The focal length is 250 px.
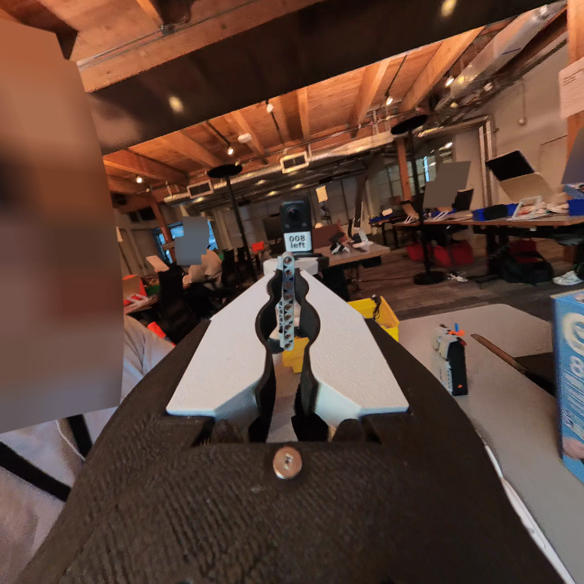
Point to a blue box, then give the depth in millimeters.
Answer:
(568, 363), 262 millimeters

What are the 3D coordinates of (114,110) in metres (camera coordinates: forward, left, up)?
(2.681, 1.942, 1.982)

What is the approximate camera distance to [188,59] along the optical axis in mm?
2475

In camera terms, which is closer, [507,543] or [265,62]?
[507,543]

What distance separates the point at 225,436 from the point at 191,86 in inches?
136.56

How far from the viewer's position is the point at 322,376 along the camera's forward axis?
72mm

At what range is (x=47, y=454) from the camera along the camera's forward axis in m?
0.294

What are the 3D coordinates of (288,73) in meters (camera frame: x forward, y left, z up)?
(2.477, 0.035, 2.212)

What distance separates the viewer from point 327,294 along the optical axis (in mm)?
109

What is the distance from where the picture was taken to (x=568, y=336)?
25.5 cm

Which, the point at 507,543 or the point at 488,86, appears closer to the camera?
the point at 507,543

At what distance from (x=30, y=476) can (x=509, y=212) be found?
321.2cm

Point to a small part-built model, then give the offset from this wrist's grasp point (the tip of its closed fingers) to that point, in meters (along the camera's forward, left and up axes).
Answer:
[450, 357], offset (0.277, -0.280, -0.128)

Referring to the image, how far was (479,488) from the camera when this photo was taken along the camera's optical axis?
0.050 meters

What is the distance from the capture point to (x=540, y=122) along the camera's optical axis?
4688mm

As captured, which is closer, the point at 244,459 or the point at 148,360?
the point at 244,459

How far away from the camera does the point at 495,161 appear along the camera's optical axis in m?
1.958

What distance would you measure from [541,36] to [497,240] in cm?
440.2

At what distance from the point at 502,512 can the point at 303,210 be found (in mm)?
341
